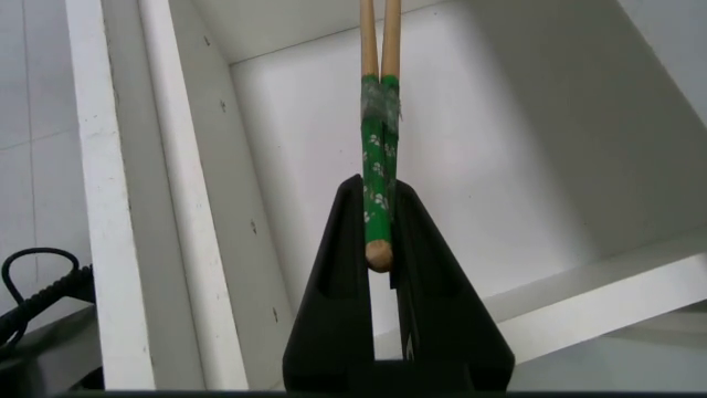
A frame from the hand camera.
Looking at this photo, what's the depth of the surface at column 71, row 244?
Around 28.7 inches.
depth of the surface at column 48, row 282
Around 28.1 inches.
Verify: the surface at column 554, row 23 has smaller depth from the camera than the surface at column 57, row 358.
Yes.
